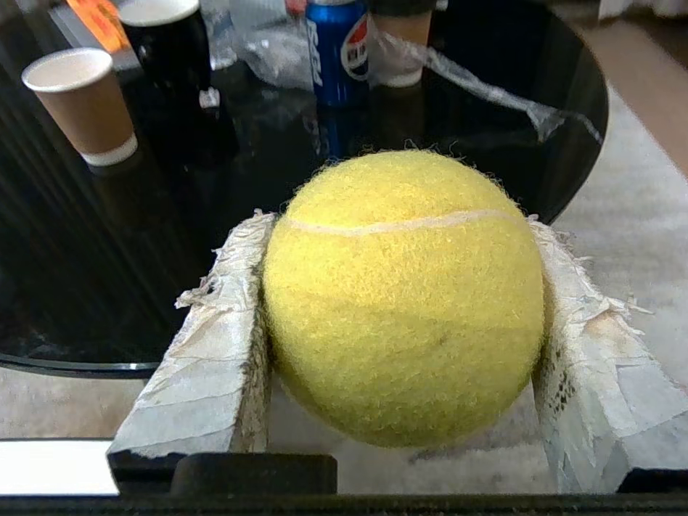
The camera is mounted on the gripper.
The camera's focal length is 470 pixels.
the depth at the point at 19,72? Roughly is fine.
67 centimetres or so.

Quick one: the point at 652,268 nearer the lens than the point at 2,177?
no

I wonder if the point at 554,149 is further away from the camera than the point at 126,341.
yes

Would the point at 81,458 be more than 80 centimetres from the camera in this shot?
no

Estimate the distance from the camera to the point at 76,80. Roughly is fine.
I'd estimate 44 centimetres.

